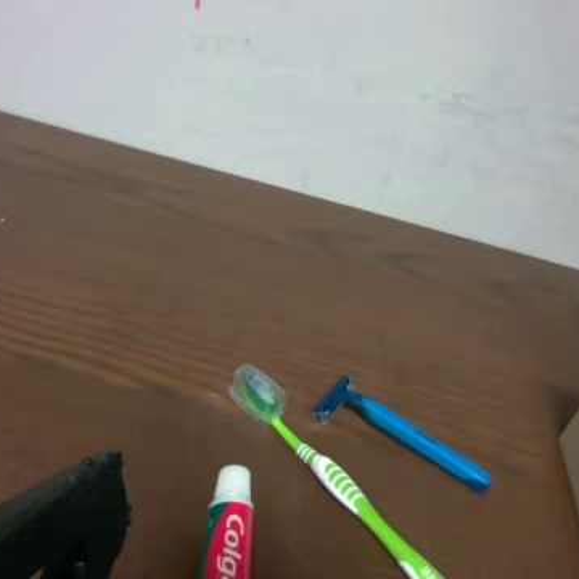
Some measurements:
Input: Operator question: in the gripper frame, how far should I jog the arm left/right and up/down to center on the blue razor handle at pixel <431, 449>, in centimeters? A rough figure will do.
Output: Right: 4 cm / down: 15 cm.
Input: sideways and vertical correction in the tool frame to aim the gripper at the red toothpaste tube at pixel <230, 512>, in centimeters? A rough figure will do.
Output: Left: 6 cm / down: 12 cm.
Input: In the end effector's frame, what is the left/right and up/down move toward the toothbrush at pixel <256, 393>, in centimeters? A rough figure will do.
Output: Left: 7 cm / down: 12 cm.
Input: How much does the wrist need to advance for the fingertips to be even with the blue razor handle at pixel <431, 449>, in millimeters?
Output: 173 mm.
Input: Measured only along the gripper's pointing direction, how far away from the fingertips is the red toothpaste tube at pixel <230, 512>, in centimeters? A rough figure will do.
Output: 10 cm.
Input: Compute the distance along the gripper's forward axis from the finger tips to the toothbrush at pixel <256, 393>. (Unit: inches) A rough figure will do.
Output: 7 in.
